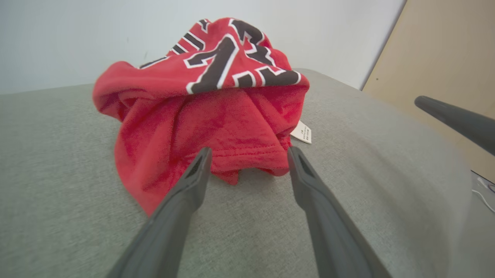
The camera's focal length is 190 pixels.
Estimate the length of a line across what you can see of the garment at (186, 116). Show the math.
Actual span ≈ 15.6 cm
Endpoints: (116, 141), (303, 76)
Span in pixels = sqrt((303 - 116)^2 + (141 - 76)^2) = 198 px
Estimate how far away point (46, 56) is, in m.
0.35
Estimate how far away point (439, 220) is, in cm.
19.6
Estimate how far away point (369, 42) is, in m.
0.97
